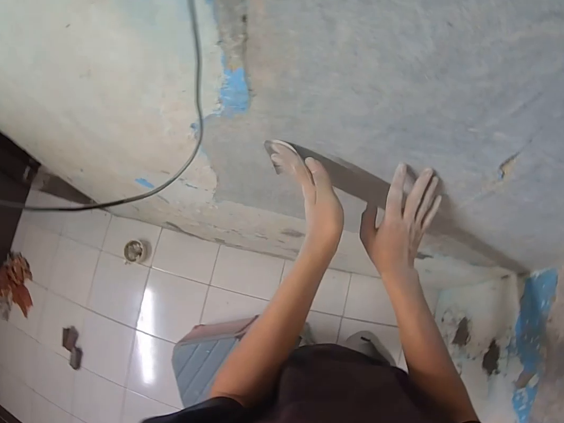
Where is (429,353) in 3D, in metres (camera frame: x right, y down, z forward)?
(0.201, 0.199, 0.390)

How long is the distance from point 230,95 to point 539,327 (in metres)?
0.945

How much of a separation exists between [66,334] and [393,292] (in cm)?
153.8

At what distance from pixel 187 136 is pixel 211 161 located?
90 millimetres

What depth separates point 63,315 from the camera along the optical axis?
1.319 meters

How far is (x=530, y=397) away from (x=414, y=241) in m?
0.659

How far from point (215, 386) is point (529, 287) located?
0.912 metres

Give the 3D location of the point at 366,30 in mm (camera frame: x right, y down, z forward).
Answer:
(67, -152, 237)

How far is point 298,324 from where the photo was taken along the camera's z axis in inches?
15.63

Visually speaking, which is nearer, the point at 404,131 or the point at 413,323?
the point at 404,131

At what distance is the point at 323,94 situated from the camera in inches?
13.27

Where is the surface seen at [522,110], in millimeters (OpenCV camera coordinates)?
(237, -106, 251)

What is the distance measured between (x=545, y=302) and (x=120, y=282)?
1.612 meters

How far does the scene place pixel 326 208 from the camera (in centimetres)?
41.6

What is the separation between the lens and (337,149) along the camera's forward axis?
0.440m

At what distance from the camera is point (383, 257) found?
46.3cm

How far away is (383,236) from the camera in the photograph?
18.20 inches

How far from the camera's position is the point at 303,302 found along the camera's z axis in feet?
1.315

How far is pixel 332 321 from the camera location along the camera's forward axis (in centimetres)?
135.9
